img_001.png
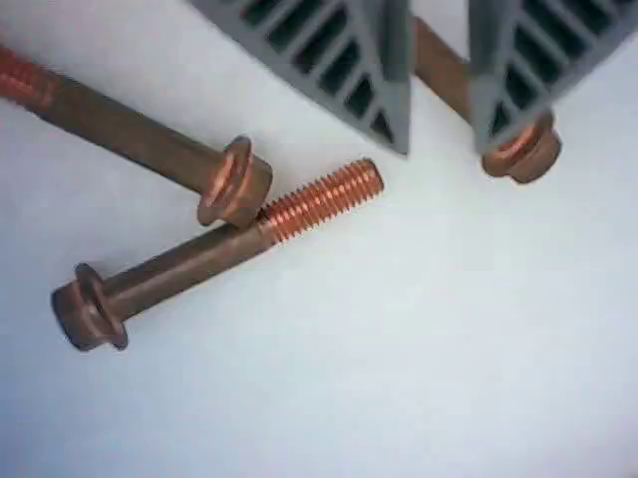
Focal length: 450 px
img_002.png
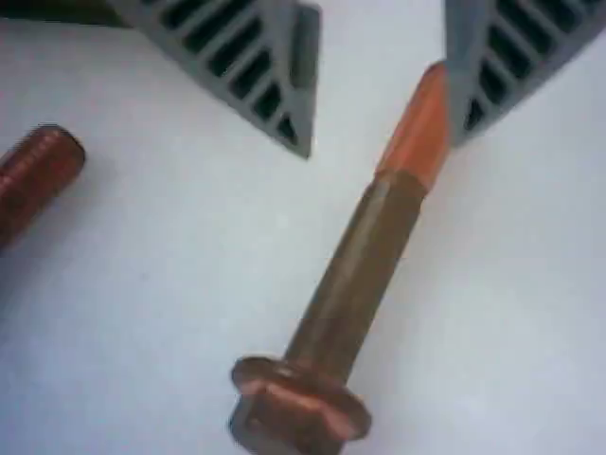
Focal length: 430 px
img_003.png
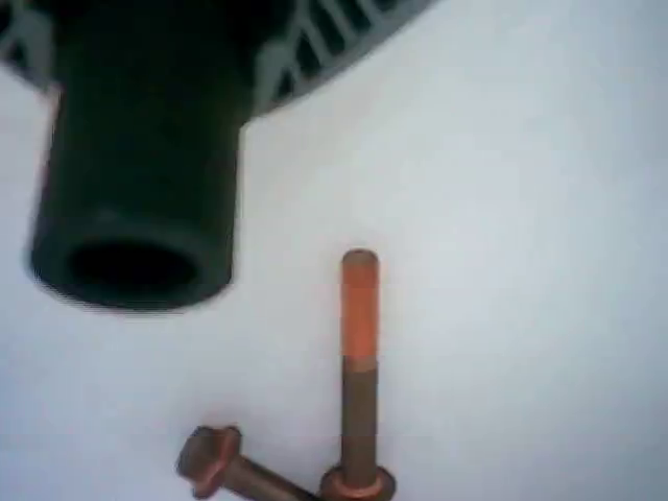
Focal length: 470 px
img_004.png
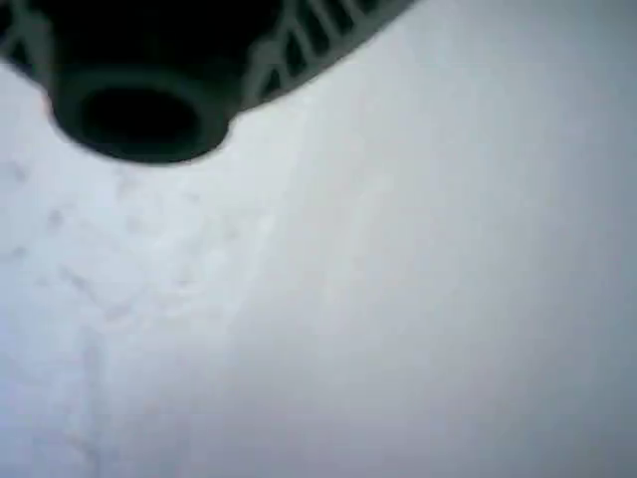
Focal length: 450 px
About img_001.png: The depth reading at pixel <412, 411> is 18.5 centimetres.
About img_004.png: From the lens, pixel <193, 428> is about 23.6 centimetres away.
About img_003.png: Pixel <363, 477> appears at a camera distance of 20.4 centimetres.
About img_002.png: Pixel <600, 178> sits 15.0 centimetres from the camera.
